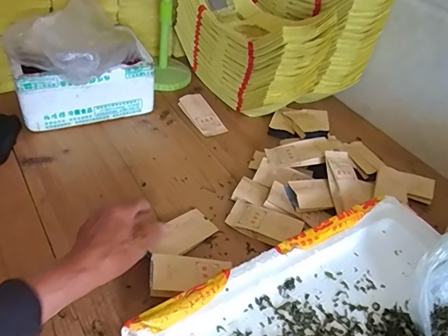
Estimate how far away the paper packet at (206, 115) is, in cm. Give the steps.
Opposite edges: (186, 94), (218, 134)
Actual span: about 10.0 cm
Span in the image = sqrt((218 - 186)^2 + (134 - 94)^2) = 51 px
Focal length: about 400 px
Distance = focal length * actual span / span in the image = 400 * 10.0 / 51 = 78.4 cm
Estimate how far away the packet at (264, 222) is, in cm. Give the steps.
Opposite edges: (231, 208), (299, 233)
Actual span: about 10.8 cm
Span in the image = sqrt((299 - 231)^2 + (233 - 208)^2) = 72 px
Distance = focal length * actual span / span in the image = 400 * 10.8 / 72 = 60.0 cm
